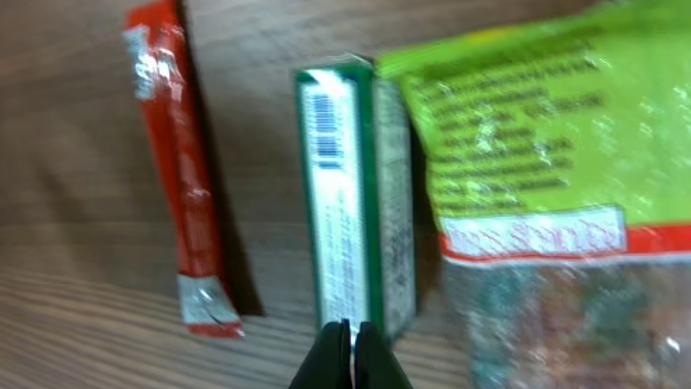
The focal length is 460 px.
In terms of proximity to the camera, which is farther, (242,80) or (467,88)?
(242,80)

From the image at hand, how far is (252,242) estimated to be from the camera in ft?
0.671

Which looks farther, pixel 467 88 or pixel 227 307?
pixel 227 307

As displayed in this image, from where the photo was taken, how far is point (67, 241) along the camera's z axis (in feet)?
0.881

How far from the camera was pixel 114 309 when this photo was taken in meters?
0.262

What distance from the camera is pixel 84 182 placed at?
0.250 metres

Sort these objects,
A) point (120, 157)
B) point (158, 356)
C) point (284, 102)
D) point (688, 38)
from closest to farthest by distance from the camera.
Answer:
1. point (688, 38)
2. point (284, 102)
3. point (120, 157)
4. point (158, 356)

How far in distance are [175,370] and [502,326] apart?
185 millimetres

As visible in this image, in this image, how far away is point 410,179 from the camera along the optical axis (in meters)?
0.151

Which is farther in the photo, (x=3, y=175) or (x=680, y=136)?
(x=3, y=175)

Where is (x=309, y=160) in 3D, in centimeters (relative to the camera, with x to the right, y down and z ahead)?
(-1.1, -1.1, 14.1)

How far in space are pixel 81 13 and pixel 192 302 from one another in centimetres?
15.3

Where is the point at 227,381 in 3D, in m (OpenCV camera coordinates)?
(-0.059, 0.094, 0.232)

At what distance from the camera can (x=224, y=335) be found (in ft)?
0.697

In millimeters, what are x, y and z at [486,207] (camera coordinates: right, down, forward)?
(41, 4, 131)

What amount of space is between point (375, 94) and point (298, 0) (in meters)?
0.064

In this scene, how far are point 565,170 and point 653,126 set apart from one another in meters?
0.023

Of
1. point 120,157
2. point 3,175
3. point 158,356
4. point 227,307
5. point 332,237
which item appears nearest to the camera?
point 332,237

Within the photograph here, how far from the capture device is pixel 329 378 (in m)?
0.069

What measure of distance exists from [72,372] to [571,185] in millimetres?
319

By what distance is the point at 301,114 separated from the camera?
139 mm

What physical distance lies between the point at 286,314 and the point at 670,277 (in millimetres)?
145

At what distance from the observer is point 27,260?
0.962ft
